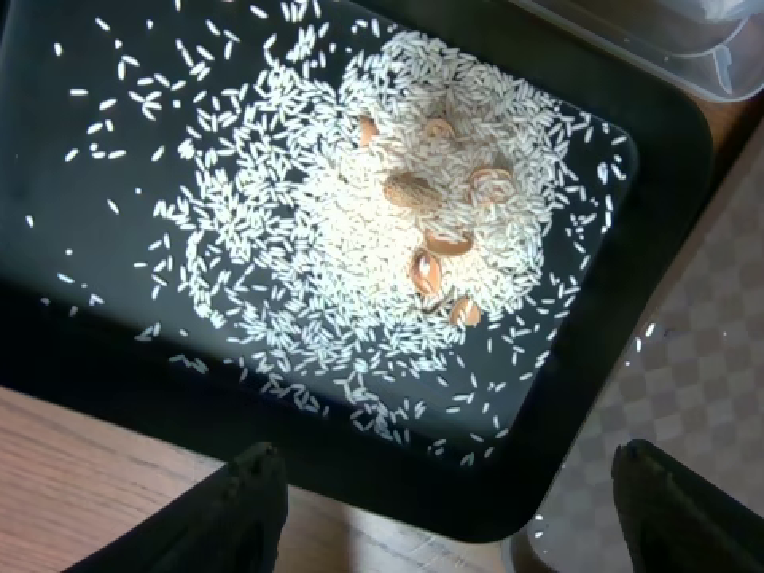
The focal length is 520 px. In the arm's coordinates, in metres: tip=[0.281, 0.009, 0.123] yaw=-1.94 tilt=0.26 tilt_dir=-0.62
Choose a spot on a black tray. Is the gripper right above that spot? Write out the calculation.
Black tray: pixel (62, 363)
Where the gripper would land: (424, 306)
Gap right in the picture ~ -0.143 m
Gap up in the picture ~ -0.019 m
Picture right, in the arm's axes = (cos(yaw), sin(yaw)) = (cos(-1.94), sin(-1.94)) = (-0.361, -0.933)
Picture up, in the arm's axes = (-sin(yaw), cos(yaw)) = (0.933, -0.361)
Move = gap right * picture right + gap up * picture up = -0.143 * (-0.361, -0.933) + (-0.019) * (0.933, -0.361) = (0.034, 0.140) m
Target = tip + move = (0.281, 0.009) + (0.034, 0.140) = (0.315, 0.149) m
Length of the move = sqrt(0.034**2 + 0.140**2) = 0.144 m
Lined up (within 0.02 m)? 0.144 >= 0.02, so no
